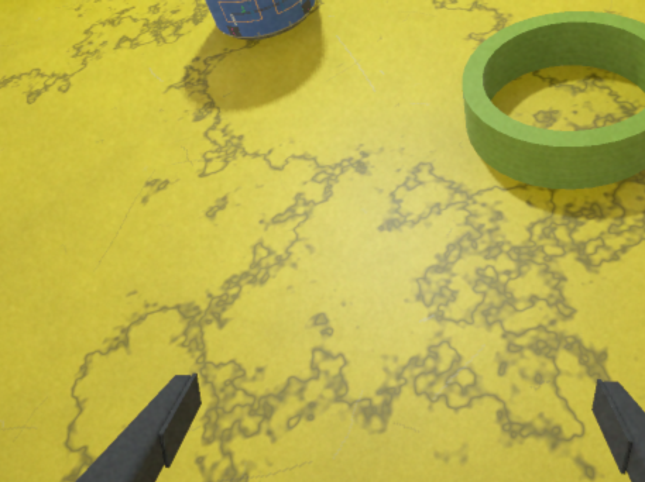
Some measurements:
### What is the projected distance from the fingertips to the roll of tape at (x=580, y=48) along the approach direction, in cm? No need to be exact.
20 cm

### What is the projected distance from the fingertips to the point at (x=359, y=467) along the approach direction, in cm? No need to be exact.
4 cm

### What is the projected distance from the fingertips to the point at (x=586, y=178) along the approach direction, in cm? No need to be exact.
13 cm

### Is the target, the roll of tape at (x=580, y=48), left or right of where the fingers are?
Right

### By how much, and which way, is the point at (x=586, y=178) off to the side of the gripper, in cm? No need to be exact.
Right 8 cm

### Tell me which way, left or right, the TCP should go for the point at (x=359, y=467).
Left

